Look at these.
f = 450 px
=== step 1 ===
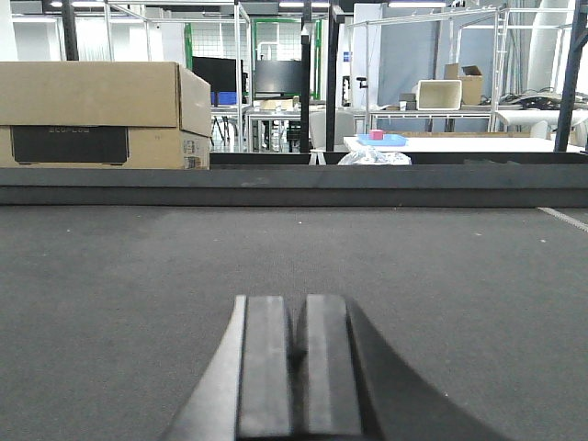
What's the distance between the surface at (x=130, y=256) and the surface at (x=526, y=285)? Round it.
Around 22 inches.

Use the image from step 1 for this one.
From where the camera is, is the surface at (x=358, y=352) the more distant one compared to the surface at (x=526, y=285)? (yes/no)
No.

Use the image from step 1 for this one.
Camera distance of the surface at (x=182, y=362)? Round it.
Around 17 inches.

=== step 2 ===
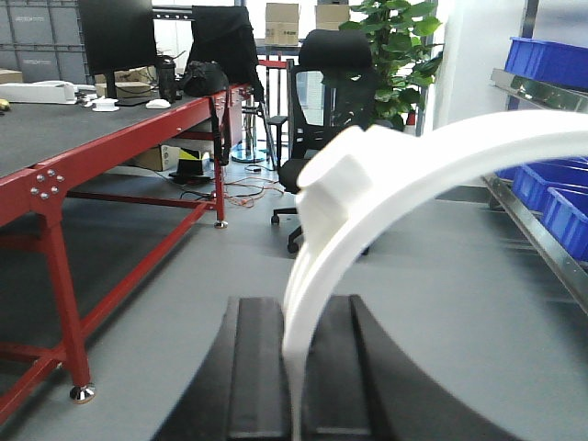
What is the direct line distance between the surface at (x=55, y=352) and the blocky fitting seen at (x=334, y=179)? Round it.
Around 67 inches.

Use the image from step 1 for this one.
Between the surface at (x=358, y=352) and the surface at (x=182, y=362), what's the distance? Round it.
Around 15 inches.

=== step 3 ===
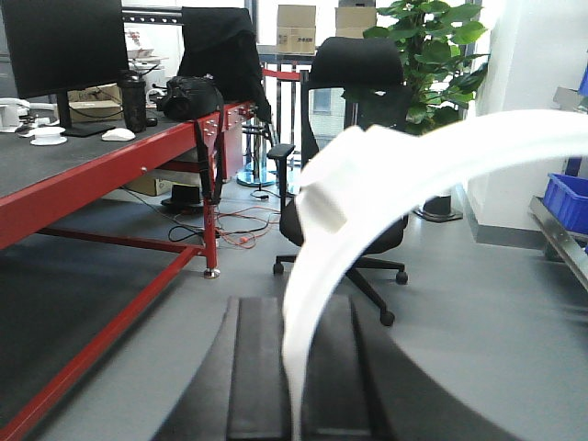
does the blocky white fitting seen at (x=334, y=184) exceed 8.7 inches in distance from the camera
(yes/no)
No.

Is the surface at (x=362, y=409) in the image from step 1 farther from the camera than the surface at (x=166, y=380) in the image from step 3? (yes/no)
No.

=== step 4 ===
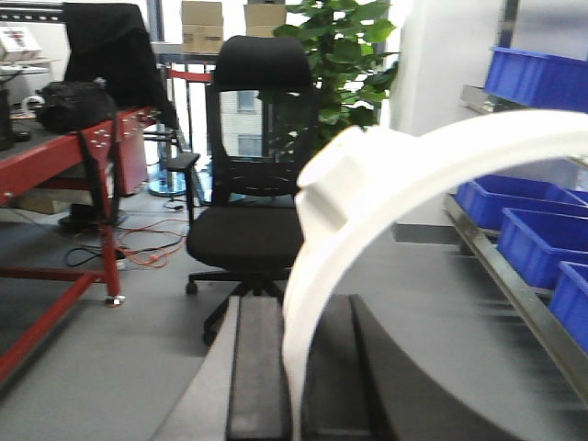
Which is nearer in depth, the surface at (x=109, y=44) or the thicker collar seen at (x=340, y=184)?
The thicker collar seen at (x=340, y=184).

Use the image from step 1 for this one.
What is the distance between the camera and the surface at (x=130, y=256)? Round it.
Around 27 inches.

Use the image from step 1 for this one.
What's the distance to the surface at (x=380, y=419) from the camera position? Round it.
Around 3 inches.

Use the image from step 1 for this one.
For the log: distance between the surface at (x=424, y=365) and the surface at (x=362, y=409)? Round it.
Around 15 inches.

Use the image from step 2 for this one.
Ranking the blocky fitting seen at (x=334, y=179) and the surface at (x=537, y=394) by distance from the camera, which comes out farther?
The surface at (x=537, y=394).

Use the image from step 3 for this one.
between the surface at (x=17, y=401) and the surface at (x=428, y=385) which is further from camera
The surface at (x=17, y=401).

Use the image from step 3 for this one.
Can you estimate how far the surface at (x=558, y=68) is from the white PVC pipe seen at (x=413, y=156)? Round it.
Around 107 inches.

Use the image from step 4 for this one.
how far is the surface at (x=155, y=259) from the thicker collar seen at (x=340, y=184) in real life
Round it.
Around 99 inches.

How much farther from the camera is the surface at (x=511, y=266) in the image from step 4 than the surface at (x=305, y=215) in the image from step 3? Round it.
64 inches.

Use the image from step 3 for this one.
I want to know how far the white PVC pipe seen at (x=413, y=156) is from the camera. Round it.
Around 3 inches.

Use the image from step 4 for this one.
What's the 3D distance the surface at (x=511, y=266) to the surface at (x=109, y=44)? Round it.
Around 76 inches.

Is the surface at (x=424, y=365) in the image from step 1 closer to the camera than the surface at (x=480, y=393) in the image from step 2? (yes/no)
Yes.

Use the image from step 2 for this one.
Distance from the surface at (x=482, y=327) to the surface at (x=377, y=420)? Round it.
Around 81 inches.

